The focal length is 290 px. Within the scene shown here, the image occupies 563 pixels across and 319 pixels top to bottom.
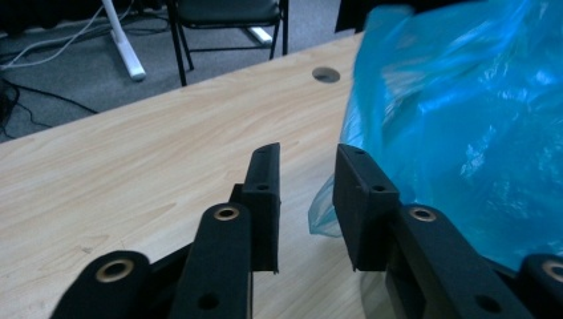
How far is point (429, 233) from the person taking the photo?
0.063 m

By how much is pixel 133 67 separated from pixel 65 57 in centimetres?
41.7

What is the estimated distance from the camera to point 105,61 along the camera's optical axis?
1.524m

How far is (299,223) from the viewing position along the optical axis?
31.8cm

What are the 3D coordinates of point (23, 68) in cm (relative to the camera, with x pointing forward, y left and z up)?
(144.3, 130.2, 46.0)

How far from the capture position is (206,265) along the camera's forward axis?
0.055 metres

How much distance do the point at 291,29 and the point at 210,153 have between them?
5.562 feet

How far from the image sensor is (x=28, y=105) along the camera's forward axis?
1275 mm

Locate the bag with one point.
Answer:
(465, 120)

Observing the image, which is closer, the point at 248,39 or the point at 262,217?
the point at 262,217

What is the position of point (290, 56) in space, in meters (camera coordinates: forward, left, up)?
(0.538, -0.016, 0.193)

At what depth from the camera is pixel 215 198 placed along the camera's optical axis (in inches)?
13.08

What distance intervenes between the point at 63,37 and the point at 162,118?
1717 millimetres

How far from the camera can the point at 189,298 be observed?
0.158ft

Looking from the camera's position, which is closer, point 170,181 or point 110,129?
point 170,181

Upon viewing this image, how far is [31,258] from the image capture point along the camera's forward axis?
27.8cm

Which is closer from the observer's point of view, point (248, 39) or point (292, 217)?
point (292, 217)

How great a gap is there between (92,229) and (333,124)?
32.8cm
